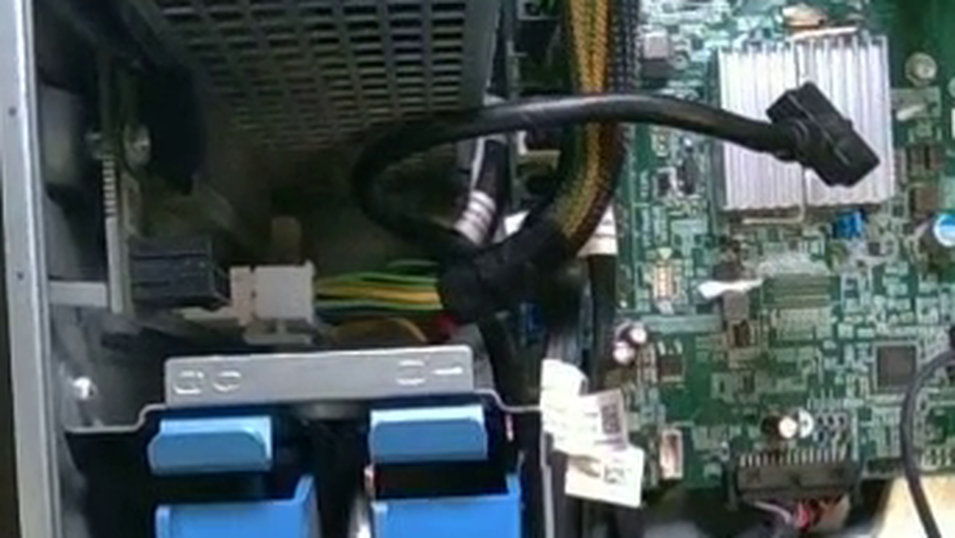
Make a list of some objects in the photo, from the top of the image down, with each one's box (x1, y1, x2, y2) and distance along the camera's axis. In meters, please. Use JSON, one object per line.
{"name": "silver heatsink", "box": [713, 36, 897, 215], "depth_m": 0.284}
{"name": "black power cable", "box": [351, 86, 877, 259], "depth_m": 0.225}

